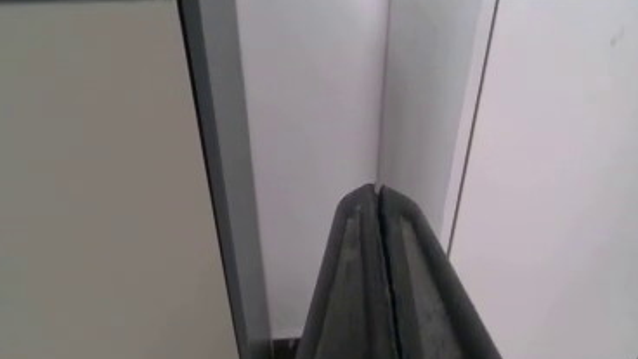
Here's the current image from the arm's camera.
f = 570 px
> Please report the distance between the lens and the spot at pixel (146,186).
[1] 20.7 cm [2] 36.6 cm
[2]
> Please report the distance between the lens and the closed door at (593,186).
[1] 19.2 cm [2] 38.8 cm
[2]
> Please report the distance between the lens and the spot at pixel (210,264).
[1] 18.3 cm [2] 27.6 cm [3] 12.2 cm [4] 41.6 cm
[4]
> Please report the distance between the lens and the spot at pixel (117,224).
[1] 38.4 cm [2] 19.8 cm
[1]
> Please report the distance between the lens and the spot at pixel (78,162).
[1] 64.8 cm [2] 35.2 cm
[2]
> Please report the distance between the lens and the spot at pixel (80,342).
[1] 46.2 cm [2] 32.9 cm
[1]
